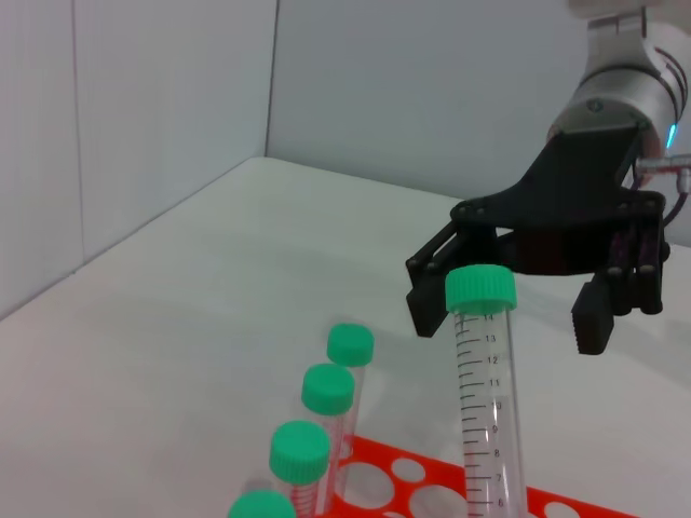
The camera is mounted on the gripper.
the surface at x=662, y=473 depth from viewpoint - 16.5in
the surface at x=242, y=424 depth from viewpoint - 15.9in
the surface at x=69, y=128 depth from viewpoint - 19.0in
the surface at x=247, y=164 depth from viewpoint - 32.3in
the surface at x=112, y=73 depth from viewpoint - 20.3in
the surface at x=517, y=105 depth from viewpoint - 30.0in
